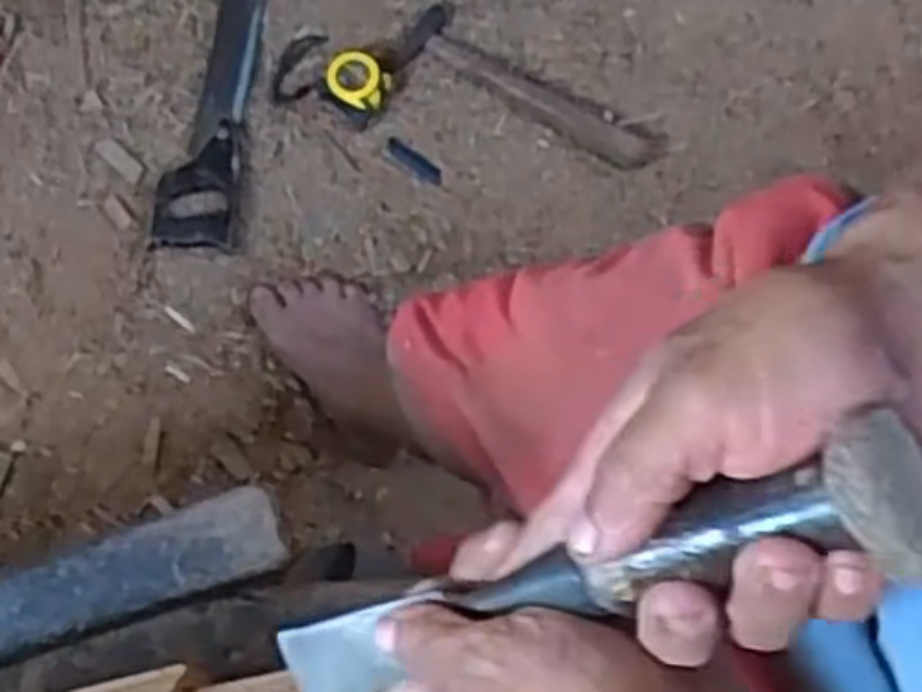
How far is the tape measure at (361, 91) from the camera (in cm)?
132.5
